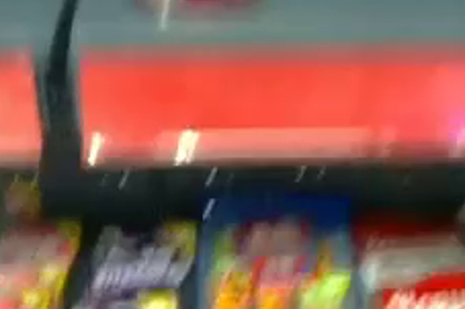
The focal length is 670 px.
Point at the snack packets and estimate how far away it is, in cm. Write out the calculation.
Location: (269, 307)
Endpoints: (199, 294), (361, 299)
Size in pixels = sqrt((361 - 199)^2 + (299 - 294)^2) = 162 px
True size ≈ 15.4 cm
Depth = focal length * true size / size in pixels = 670 * 15.4 / 162 = 63.7 cm
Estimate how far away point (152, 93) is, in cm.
26.9
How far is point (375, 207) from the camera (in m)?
0.750
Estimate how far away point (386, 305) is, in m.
0.624
